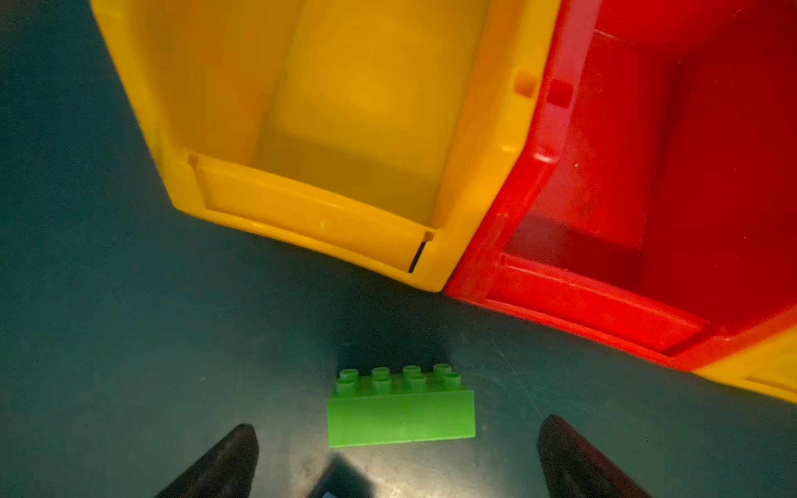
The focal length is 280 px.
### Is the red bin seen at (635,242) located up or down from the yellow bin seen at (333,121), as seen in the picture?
down

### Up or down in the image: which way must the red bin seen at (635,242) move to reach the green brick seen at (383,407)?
down

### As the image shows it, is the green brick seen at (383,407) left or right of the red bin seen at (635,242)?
left

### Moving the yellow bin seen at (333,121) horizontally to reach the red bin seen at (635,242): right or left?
right

